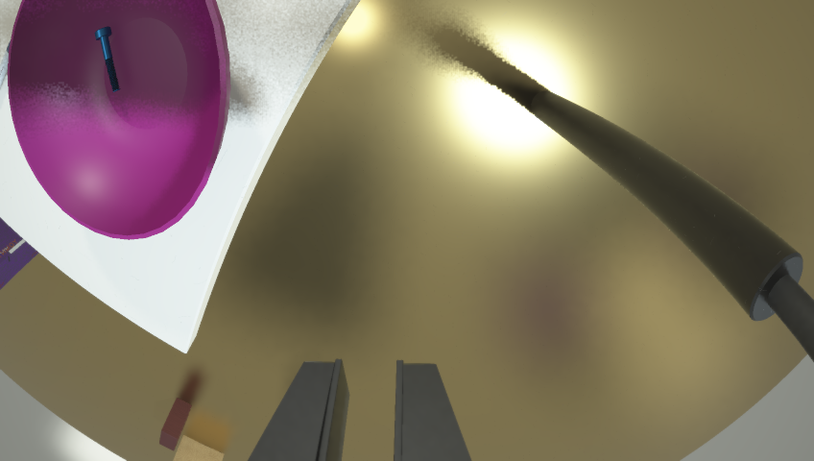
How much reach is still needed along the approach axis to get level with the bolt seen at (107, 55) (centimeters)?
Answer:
about 13.4 centimeters
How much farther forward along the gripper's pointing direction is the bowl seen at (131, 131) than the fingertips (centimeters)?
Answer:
about 14.3 centimeters
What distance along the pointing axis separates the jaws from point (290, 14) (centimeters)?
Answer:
about 14.7 centimeters
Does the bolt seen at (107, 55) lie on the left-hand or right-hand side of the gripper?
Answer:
left
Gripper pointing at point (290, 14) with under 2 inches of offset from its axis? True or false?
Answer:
false
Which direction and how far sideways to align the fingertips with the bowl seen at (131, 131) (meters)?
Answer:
0.174 meters left
